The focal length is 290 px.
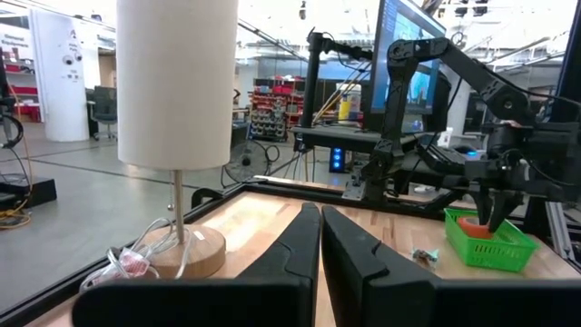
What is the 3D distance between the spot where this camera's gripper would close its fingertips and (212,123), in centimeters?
32.4

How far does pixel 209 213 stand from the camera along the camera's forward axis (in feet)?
2.316

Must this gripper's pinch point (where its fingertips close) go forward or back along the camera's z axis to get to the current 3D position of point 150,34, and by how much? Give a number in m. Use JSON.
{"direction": "forward", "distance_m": 0.235}

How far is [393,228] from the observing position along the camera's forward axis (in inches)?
26.67

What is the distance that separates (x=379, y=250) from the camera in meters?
0.071

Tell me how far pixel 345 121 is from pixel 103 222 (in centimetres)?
212.5

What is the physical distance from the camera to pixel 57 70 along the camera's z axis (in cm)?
411.9

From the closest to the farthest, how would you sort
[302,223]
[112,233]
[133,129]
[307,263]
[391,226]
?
1. [307,263]
2. [302,223]
3. [133,129]
4. [391,226]
5. [112,233]

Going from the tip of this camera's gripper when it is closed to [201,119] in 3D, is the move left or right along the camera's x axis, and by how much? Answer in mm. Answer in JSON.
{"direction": "left", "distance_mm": 130}

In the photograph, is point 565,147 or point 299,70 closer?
point 565,147

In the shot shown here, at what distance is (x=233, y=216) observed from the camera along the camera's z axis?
0.691 metres

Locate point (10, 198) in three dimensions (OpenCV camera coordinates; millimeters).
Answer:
(-2411, 274, 2484)

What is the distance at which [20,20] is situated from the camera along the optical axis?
4460 mm

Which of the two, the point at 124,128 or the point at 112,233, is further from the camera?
the point at 112,233

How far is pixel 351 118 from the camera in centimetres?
149.3

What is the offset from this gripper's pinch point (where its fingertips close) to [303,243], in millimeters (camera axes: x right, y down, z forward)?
(-7, 1, -35)

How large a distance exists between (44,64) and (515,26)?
6.744m

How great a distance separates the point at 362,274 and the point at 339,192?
827 mm

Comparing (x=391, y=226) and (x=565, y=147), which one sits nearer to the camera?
(x=565, y=147)

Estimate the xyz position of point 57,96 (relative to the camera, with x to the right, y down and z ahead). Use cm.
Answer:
(-339.9, -100.5, 419.9)

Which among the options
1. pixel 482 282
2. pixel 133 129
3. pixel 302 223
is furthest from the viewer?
pixel 133 129

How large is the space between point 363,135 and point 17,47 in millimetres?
5967

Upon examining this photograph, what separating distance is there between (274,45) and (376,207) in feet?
15.941

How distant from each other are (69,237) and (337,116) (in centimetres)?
210.9

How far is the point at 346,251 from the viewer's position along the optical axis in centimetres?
7.2

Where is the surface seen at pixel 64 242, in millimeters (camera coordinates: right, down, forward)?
(-1627, 540, 2074)

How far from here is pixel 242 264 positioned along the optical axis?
50.7 centimetres
